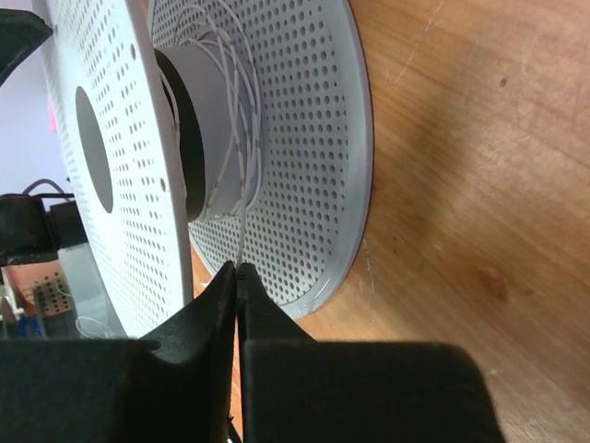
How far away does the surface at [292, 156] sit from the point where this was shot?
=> ~0.156 meters
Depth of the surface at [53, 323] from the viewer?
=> ~0.820 meters
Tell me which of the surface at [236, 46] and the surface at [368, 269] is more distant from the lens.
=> the surface at [236, 46]
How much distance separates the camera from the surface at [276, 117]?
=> ~0.159 meters
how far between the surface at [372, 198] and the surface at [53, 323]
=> ~0.913 meters
